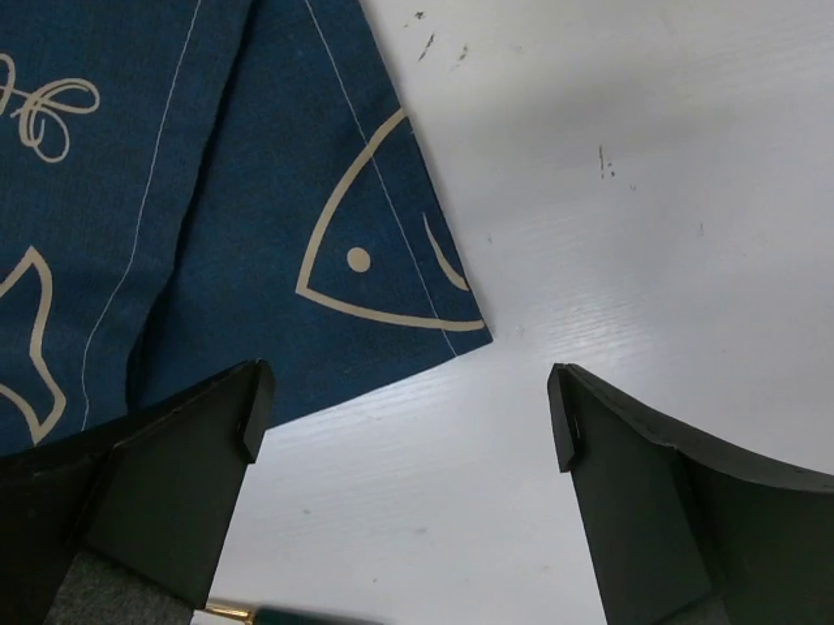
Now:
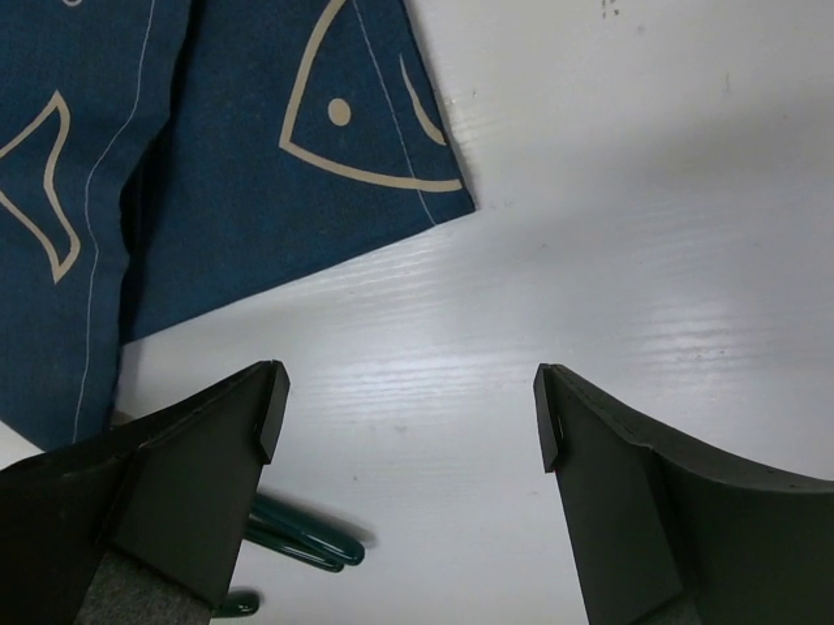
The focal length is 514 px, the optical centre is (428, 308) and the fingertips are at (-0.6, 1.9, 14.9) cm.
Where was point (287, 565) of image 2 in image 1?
out of view
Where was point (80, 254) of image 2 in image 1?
[65, 411]
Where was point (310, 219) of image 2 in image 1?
[333, 360]
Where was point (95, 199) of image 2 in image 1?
[95, 364]
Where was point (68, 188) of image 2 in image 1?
[61, 354]
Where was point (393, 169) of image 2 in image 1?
[415, 311]
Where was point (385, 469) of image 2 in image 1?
[403, 568]
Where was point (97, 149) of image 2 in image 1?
[92, 310]
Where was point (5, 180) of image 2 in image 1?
out of view
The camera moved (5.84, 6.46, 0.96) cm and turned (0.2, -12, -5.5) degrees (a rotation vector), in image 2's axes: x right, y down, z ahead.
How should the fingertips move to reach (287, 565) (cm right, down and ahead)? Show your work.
Match in image 1: out of view, so can't triangulate
Depth ~ 32.9 cm
Right of the camera ~ -9.2 cm
Down from the camera ~ 16.7 cm
Offset = (right, down, depth) - fingertips = (-9.2, 16.7, 32.9) - (-0.6, 1.9, 14.9) = (-8.6, 14.8, 18.0) cm
Would closing now pinch that exact spot? no
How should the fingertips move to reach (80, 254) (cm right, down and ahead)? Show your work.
Match in image 1: (65, 411)
Lens distortion: small
With the camera's turn undone = (65, 411) rotated by (-0.2, 12, 5.5) degrees = (200, 375)
Shift in y = 375 - 254 = 121 px
Pixels from centre = 375 - 308 = 67 px
Depth = (focal length * move down - pixels from centre * move ahead) / shift = (514 * 6.46 - 67 * 0.96) / 121 = (3320.44 - 64.32) / 121 = 3256.12 / 121 = 26.9 cm
Right of the camera ~ -18.5 cm
Down from the camera ~ -2.9 cm
Offset = (right, down, depth) - fingertips = (-18.5, -2.9, 26.9) - (-0.6, 1.9, 14.9) = (-17.9, -4.8, 12.0) cm
Would closing now pinch that exact spot? no
